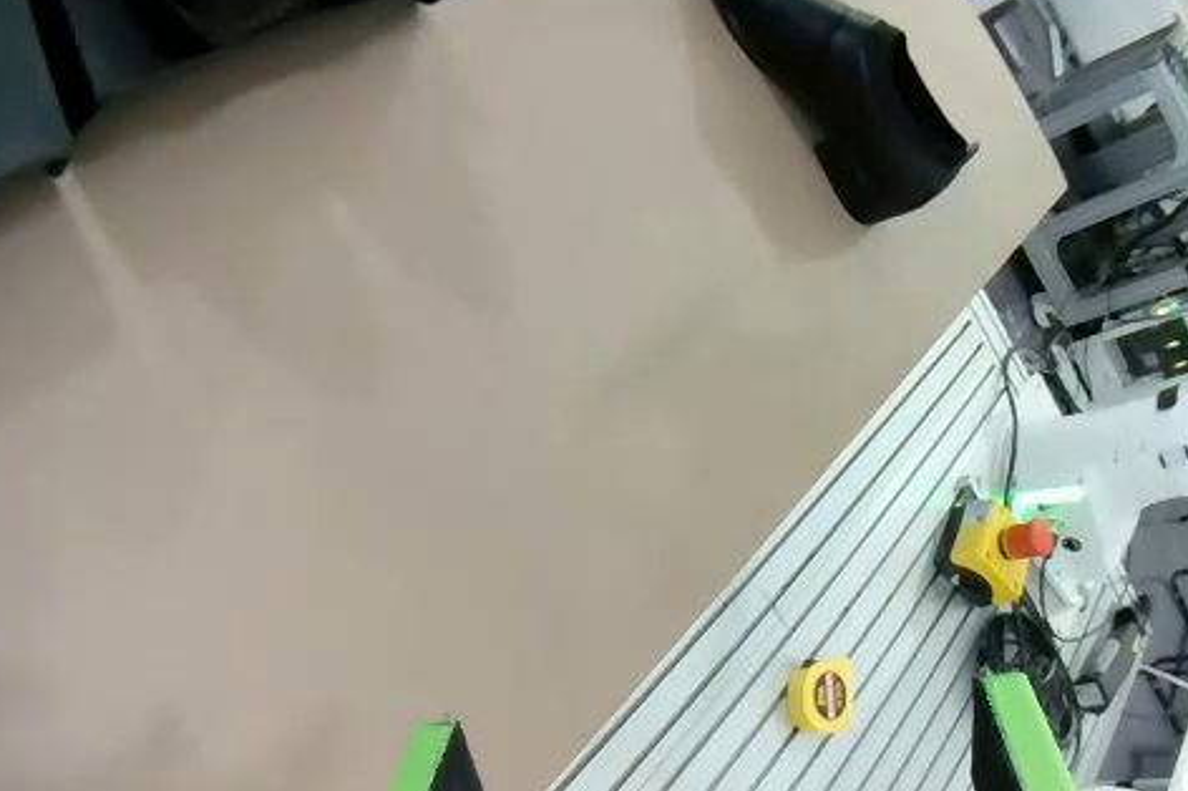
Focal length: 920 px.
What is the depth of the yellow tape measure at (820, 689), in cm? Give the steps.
True size ≈ 5.8 cm
Edge pixels: (820, 661), (820, 734)
Size in pixels = 734 - 661 = 73 px
Distance from the camera = focal length · true size / size in pixels = 920 · 5.8 / 73 = 73.1 cm
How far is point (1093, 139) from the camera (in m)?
2.689
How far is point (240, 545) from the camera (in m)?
0.344
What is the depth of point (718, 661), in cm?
67.6
